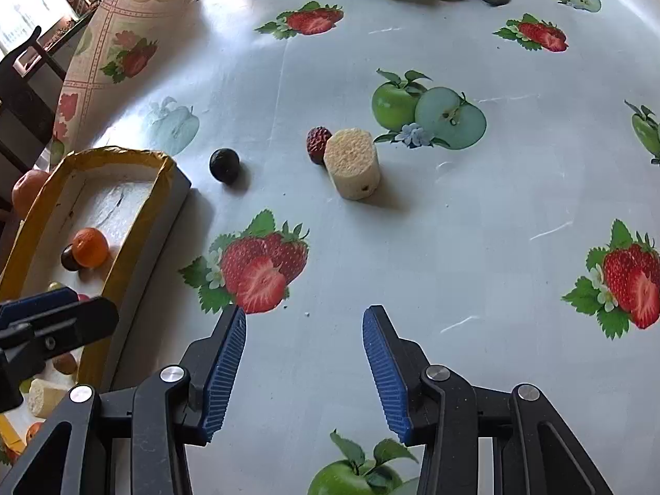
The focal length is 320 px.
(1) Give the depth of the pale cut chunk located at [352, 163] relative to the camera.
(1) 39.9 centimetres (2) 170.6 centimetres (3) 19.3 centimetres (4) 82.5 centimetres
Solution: 3
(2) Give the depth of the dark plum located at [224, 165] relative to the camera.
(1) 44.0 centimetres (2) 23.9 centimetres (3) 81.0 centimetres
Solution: 2
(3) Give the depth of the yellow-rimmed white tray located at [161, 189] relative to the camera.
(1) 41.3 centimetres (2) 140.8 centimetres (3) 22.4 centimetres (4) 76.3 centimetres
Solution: 3
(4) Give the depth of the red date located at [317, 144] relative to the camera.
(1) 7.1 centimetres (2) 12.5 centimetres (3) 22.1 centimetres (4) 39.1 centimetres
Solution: 3
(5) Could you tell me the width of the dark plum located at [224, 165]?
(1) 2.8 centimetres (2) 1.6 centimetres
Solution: 1
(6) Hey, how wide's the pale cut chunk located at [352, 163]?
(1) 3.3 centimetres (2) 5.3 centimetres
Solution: 1
